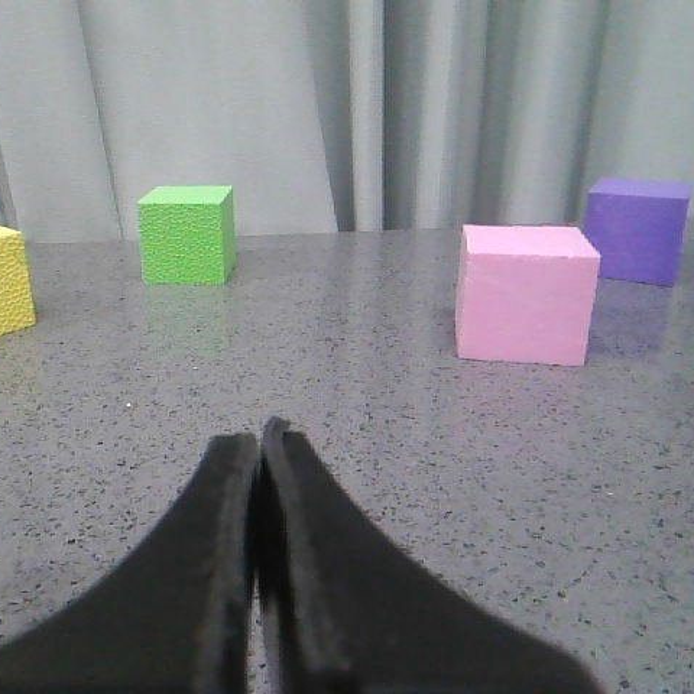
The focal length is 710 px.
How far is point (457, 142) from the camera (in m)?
0.651
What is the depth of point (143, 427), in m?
0.320
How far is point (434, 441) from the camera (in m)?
0.303
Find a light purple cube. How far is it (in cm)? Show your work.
Position in the image: (636, 217)
Opposite edges: (628, 280), (641, 181)
Span in pixels = √((641 - 628)² + (280 - 181)²) = 100 px
Actual span ≈ 7.1 cm
Depth = focal length × actual span / span in pixels = 710 × 7.1 / 100 = 50.4 cm
